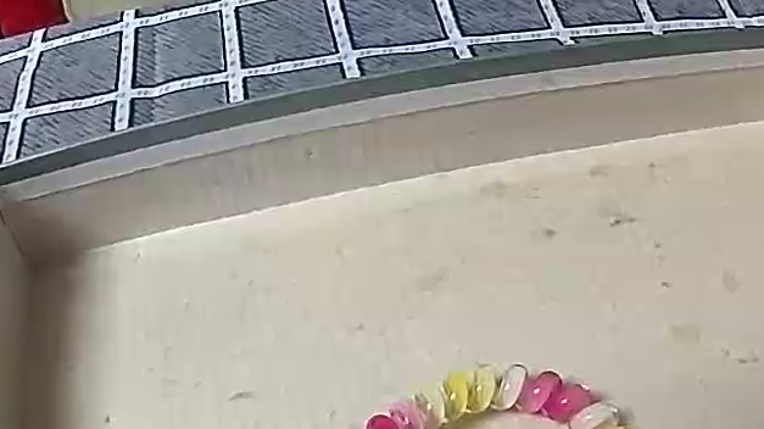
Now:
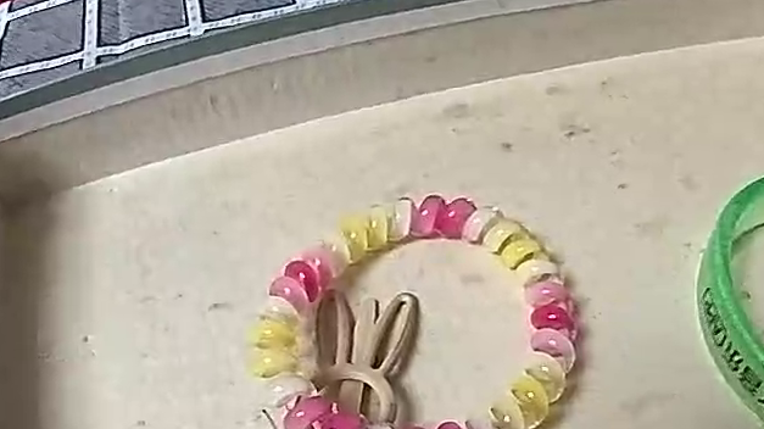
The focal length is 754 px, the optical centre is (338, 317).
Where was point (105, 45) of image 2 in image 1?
[140, 87]
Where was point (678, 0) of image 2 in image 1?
[731, 78]
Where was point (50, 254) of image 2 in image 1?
[73, 320]
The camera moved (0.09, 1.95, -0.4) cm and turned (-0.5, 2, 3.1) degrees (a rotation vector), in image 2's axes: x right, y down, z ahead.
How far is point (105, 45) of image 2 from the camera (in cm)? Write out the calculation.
Match in image 1: (140, 87)
Lens distortion: too large to triangulate
Depth ≈ 25.2 cm
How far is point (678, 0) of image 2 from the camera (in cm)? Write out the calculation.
Match in image 1: (731, 78)
Lens distortion: too large to triangulate
Depth ≈ 20.3 cm
